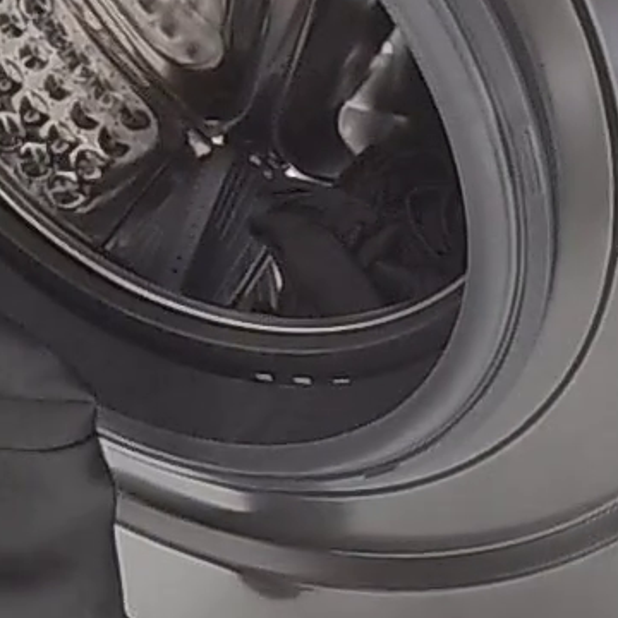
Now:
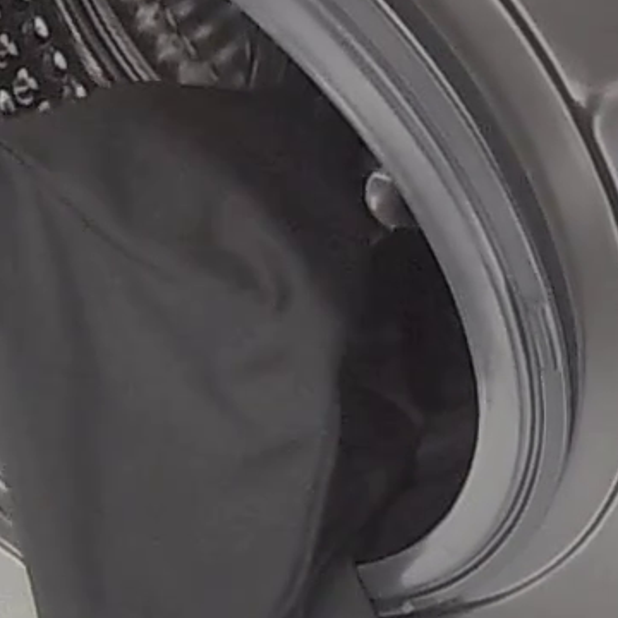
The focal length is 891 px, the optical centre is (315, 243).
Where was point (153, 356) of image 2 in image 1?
moved
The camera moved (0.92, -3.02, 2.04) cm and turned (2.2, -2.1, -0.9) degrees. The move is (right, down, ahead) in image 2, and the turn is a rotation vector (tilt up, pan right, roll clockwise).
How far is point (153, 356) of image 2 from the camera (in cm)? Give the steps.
Match in image 1: it moved, so can't triangulate
Estimated depth ~ 22.9 cm
